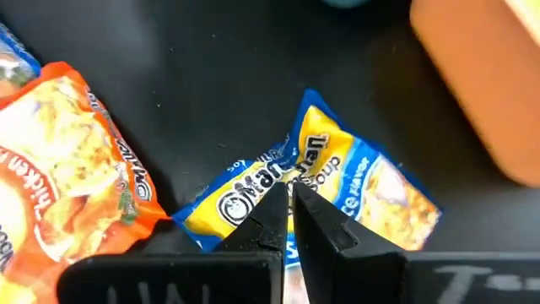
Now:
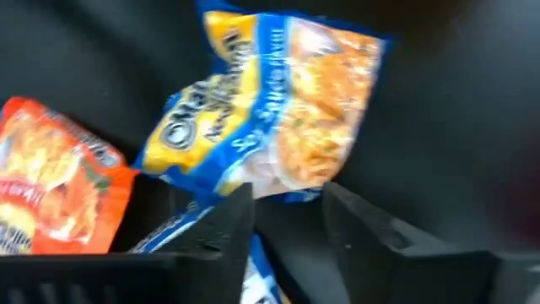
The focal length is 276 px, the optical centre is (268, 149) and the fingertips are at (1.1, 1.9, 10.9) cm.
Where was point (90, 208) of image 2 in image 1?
[99, 231]
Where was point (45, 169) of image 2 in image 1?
[67, 163]
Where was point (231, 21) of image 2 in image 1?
[329, 128]
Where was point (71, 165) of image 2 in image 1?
[106, 180]
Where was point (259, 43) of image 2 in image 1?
[347, 164]
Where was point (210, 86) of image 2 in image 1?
[284, 176]
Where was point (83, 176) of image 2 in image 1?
[116, 199]
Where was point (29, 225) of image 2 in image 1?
[21, 222]
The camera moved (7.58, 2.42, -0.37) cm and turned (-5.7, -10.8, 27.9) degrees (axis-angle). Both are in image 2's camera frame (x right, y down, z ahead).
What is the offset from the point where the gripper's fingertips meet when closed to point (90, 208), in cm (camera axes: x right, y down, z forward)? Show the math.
In image 1: (99, 231)
Lens distortion: small
Without the rotation = (99, 231) rotated by (5.7, 10.8, -27.9) degrees = (210, 248)
Shift in x = 210 - 90 = 120 px
Pixels from centre = 210 - 268 = -58 px
Depth = (focal length * move right - pixels from centre * move ahead) / shift = (276 * 7.58 - (-58) * (-0.37)) / 120 = (2092.08 - 21.46) / 120 = 2070.62 / 120 = 17.3 cm
Right of the camera = (x - centre x) * depth / focal length = (90 - 268) * 17.3 / 276 = -11.2 cm
Down from the camera = (y - centre y) * depth / focal length = (208 - 149) * 17.3 / 276 = 3.7 cm
Offset = (right, down, depth) - fingertips = (-11.2, 3.7, 17.3) - (1.1, 1.9, 10.9) = (-12.3, 1.8, 6.4) cm
Between the fingers? no
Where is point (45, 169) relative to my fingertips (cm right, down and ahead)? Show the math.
In image 1: (67, 163)
Lens distortion: small
Without the rotation = (67, 163) rotated by (5.7, 10.8, -27.9) degrees = (158, 207)
Shift in x = 158 - 45 = 113 px
Pixels from centre = 158 - 268 = -110 px
Depth = (focal length * move right - pixels from centre * move ahead) / shift = (276 * 7.58 - (-110) * (-0.37)) / 113 = (2092.08 - 40.7) / 113 = 2051.38 / 113 = 18.2 cm
Right of the camera ~ -14.9 cm
Down from the camera ~ 1.3 cm
Offset = (right, down, depth) - fingertips = (-14.9, 1.3, 18.2) - (1.1, 1.9, 10.9) = (-16.0, -0.6, 7.3) cm
Between the fingers? no
